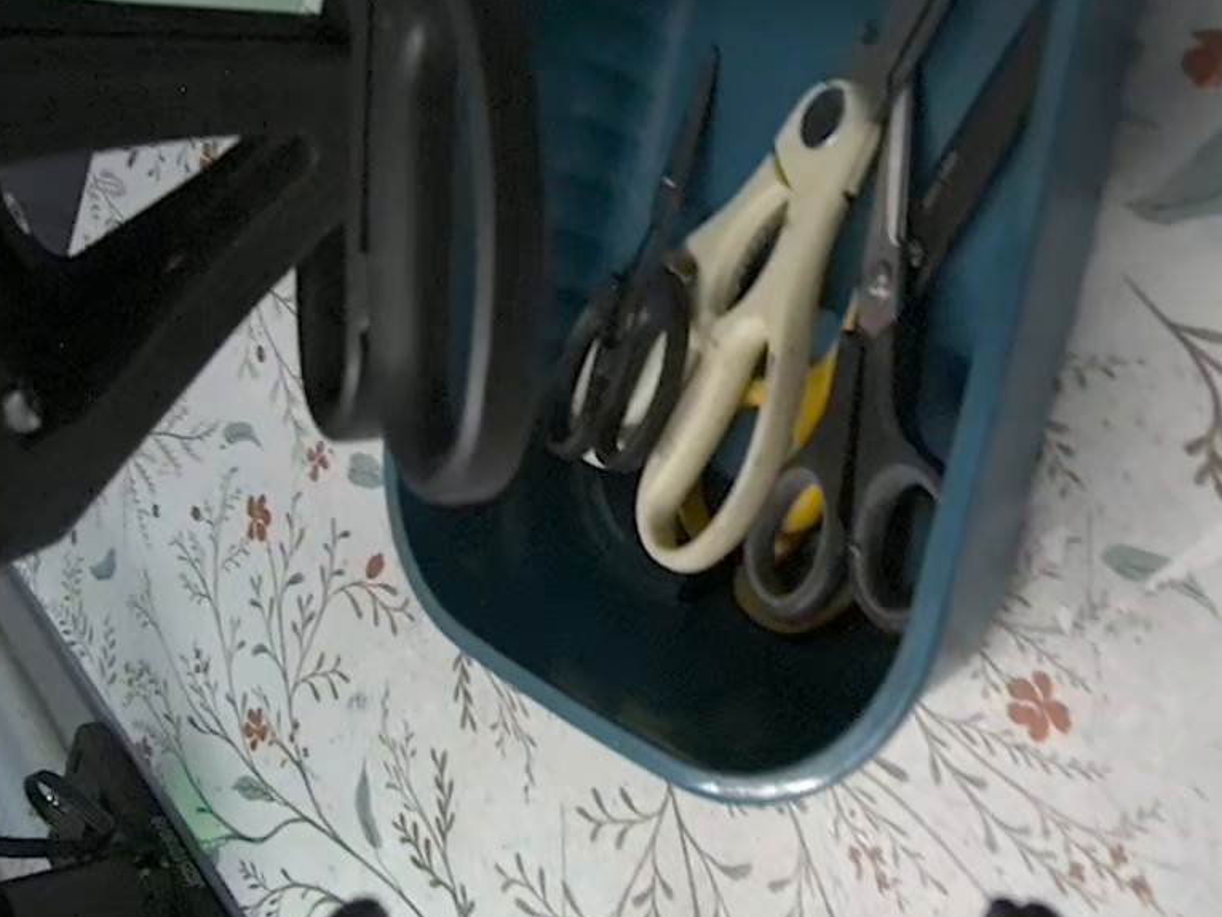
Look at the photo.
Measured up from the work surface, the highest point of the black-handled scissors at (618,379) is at 1.1 inches.
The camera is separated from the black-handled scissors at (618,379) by 11.6 inches.
